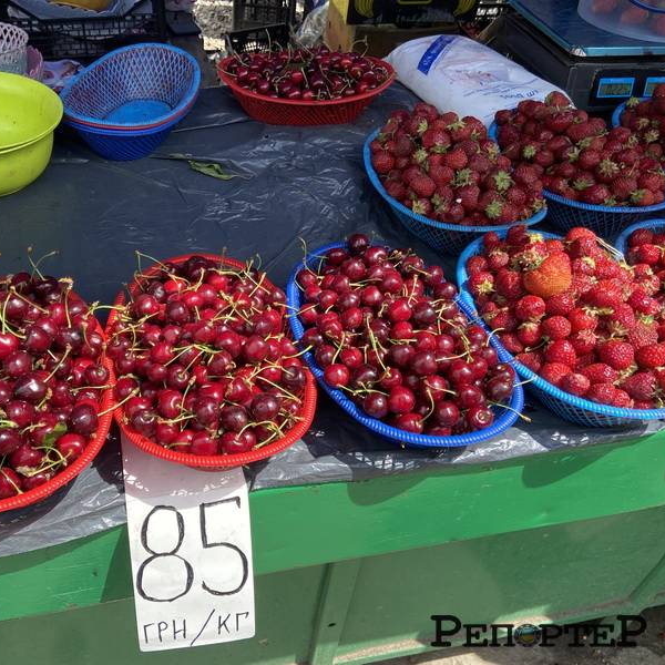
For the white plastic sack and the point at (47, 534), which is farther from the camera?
The white plastic sack
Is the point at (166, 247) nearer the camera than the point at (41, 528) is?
Nope
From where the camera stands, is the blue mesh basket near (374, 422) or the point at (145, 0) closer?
The blue mesh basket near (374, 422)
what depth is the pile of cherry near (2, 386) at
69.9 centimetres
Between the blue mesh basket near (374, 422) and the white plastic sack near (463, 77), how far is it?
68.6 centimetres
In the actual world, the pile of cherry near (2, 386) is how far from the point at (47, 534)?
13.6 centimetres
